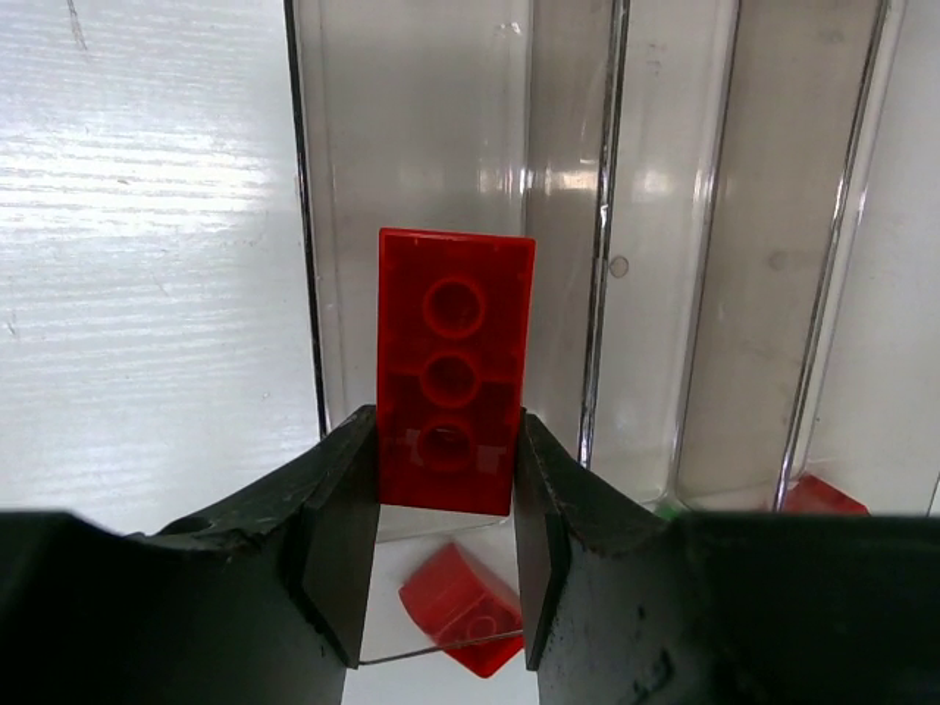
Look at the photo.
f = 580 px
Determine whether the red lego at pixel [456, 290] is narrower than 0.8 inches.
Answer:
no
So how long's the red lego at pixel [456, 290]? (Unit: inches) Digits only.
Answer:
2.5
